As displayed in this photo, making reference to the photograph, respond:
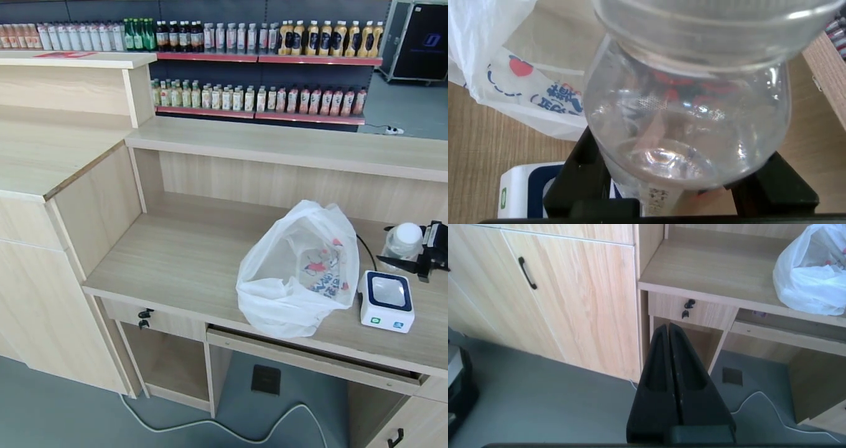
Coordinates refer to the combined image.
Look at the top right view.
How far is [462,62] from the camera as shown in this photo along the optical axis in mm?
162

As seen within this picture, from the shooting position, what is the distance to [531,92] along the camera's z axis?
0.863 ft

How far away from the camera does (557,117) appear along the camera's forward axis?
204 mm

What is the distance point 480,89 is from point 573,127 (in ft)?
0.28

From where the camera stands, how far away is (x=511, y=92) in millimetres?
196

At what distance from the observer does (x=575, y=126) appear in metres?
0.22

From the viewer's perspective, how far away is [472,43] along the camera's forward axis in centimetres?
16.3

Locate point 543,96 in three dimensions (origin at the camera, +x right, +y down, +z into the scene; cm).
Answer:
(-14.0, -2.1, 27.2)

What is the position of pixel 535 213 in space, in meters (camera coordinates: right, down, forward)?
(-0.114, 0.104, 0.203)

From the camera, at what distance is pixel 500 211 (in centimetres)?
20.4

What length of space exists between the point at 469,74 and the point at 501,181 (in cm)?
11.9

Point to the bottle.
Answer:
(690,112)

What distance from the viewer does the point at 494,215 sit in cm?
20.3

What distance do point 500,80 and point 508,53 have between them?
0.09 m
